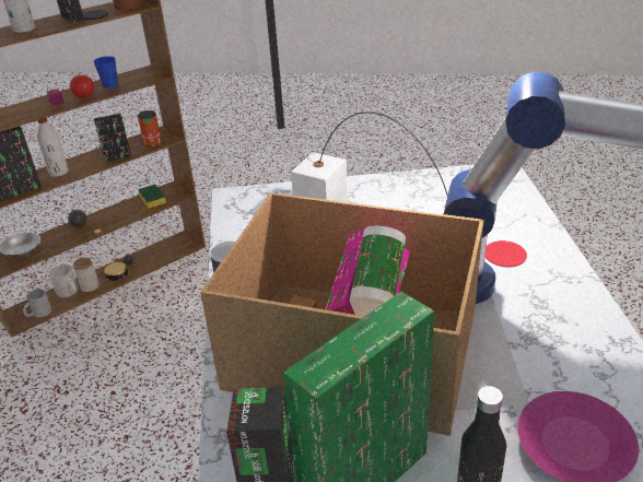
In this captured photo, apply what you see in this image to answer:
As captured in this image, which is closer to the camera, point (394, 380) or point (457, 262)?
point (394, 380)

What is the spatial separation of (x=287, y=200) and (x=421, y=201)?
476mm

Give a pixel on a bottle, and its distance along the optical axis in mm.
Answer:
(482, 450), 882 mm

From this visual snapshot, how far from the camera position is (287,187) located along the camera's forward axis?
1739mm

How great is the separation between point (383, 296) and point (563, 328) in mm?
427

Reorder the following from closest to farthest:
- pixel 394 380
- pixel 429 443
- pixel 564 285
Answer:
pixel 394 380
pixel 429 443
pixel 564 285

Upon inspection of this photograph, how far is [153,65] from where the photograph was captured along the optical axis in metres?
2.56

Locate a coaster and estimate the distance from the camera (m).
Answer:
(505, 254), 1.461 m

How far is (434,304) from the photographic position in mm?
1327

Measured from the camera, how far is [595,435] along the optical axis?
1067 mm

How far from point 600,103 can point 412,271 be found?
0.45 m

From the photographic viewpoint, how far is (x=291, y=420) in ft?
2.83

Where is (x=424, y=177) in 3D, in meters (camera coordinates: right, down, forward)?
(0.264, -0.162, 1.745)

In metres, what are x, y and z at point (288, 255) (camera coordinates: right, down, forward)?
(-0.066, 0.028, 1.368)

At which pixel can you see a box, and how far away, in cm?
[362,403], 86.2 cm

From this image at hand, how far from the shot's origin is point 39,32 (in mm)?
2154

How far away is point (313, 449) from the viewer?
853 mm

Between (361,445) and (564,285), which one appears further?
(564,285)

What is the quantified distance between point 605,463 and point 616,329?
31.9 cm

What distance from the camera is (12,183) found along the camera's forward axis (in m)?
2.31
